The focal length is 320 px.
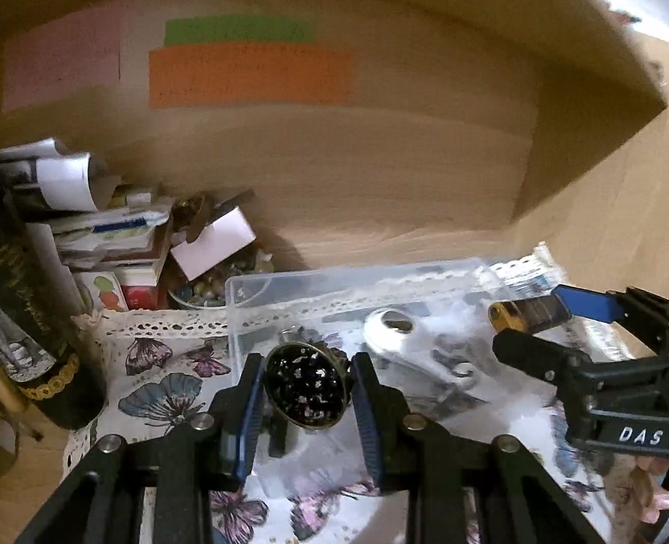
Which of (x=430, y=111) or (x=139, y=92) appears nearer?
(x=139, y=92)

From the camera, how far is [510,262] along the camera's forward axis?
0.424 m

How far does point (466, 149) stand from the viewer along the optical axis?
378mm

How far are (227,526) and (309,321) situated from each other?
0.208m

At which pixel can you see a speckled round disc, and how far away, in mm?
(305, 385), 112 mm

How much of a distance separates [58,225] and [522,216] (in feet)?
1.966

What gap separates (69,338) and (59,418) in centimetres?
7.2

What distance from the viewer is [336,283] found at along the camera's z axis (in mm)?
292

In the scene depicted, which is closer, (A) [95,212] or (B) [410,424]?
(B) [410,424]

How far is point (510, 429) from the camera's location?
22.4cm

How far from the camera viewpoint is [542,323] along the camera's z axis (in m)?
0.151

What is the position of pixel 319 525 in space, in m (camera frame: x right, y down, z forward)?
(-0.006, 0.160, 0.152)

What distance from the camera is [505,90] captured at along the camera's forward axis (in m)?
0.337

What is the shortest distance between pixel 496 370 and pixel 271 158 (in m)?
0.320

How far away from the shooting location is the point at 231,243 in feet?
0.872

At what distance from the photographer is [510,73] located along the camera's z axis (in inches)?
12.69

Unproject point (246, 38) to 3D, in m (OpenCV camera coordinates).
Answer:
(-0.077, -0.220, 0.227)
